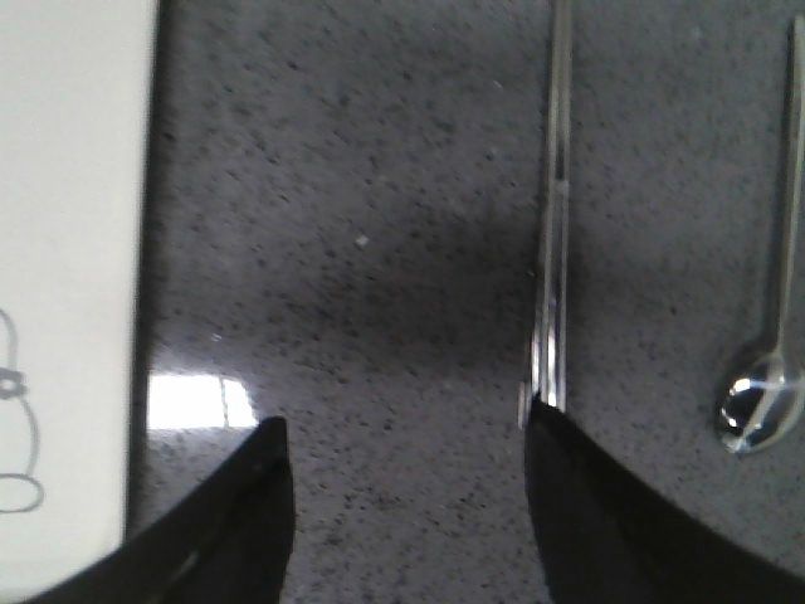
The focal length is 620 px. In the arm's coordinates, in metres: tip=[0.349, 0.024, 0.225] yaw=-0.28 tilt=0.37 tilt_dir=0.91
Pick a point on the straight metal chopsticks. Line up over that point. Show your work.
Straight metal chopsticks: pixel (554, 214)
Spot straight below the gripper: (367, 370)
Offset right in the image ≈ 0.073 m
Offset up in the image ≈ 0.057 m
Image right, in the arm's axes = (cos(yaw), sin(yaw)) = (cos(-0.28), sin(-0.28)) = (0.961, -0.276)
Image up, in the arm's axes = (-sin(yaw), cos(yaw)) = (0.276, 0.961)
Move = offset right × image right + offset up × image up = 0.073 × (0.961, -0.276) + 0.057 × (0.276, 0.961) = (0.086, 0.035) m
New position = tip + move = (0.349, 0.024) + (0.086, 0.035) = (0.435, 0.059) m
Distance to move = √(0.086² + 0.035²) = 0.093 m
Lined up before the move (within 0.02 m)? 0.093 ≥ 0.02, so no
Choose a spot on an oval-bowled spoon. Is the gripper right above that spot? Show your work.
Oval-bowled spoon: pixel (766, 366)
Spot straight below the gripper: (367, 370)
Offset right in the image ≈ 0.165 m
Offset up in the image ≈ -0.006 m
Image right, in the arm's axes = (cos(yaw), sin(yaw)) = (cos(-0.28), sin(-0.28)) = (0.961, -0.276)
Image up, in the arm's axes = (-sin(yaw), cos(yaw)) = (0.276, 0.961)
Move = offset right × image right + offset up × image up = 0.165 × (0.961, -0.276) + (-0.006) × (0.276, 0.961) = (0.157, -0.051) m
New position = tip + move = (0.349, 0.024) + (0.157, -0.051) = (0.506, -0.027) m
Distance to move = √(0.157² + (-0.051)²) = 0.165 m
Lined up (within 0.02 m)? 0.165 ≥ 0.02, so no
